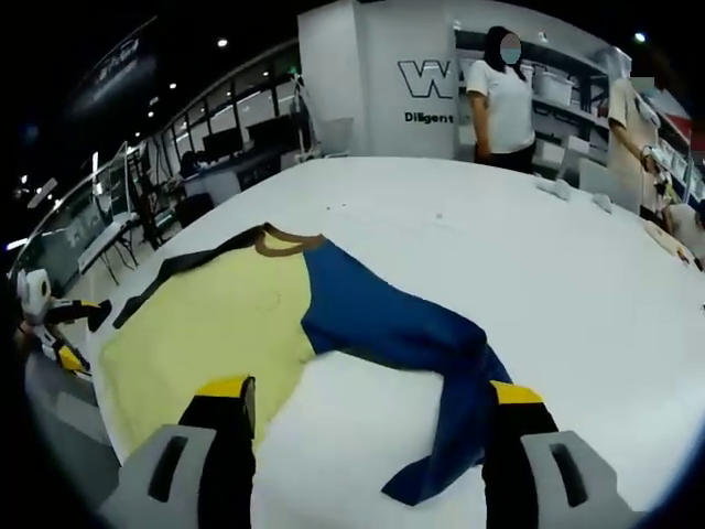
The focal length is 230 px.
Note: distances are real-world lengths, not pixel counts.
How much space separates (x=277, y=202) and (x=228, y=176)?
5.721 feet

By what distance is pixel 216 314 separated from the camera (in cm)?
25.6

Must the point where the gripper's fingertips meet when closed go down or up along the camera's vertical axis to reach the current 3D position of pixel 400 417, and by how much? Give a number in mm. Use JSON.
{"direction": "down", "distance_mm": 55}

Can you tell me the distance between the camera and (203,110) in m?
3.005

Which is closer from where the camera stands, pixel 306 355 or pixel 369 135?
pixel 306 355

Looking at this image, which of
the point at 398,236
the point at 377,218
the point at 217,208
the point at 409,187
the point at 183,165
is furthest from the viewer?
the point at 183,165

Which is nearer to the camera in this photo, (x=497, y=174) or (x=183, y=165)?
(x=497, y=174)

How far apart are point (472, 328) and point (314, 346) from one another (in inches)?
5.72

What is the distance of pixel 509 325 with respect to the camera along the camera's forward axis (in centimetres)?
21.0

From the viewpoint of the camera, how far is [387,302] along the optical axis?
0.244 m

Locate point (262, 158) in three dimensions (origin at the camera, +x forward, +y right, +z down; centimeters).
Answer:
(194.1, -102.0, -117.6)

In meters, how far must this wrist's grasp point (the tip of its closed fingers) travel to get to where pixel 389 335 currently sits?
0.080

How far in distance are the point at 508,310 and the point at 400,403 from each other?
16.0 cm

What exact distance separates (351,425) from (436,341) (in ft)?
0.332

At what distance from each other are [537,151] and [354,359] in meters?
2.196

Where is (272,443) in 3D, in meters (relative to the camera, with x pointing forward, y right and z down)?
(0.141, -0.075, 0.135)

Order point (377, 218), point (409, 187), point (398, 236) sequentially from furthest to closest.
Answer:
point (409, 187)
point (377, 218)
point (398, 236)

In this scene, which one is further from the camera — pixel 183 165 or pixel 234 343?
pixel 183 165

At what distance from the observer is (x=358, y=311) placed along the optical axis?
0.237 m

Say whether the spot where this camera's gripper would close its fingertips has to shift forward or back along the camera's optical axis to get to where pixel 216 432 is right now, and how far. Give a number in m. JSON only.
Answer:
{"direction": "back", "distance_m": 0.074}

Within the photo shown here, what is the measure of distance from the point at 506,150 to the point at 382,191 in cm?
98.5

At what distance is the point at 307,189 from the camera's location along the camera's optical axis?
0.630 metres

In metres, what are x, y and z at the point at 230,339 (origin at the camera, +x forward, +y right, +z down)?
(0.223, -0.151, 0.072)

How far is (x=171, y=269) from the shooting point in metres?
0.337

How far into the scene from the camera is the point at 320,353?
0.210 metres

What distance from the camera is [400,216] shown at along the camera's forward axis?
1.394 feet

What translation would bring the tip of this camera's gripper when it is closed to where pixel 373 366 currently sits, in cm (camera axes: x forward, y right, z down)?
(6.9, -0.3, 2.5)
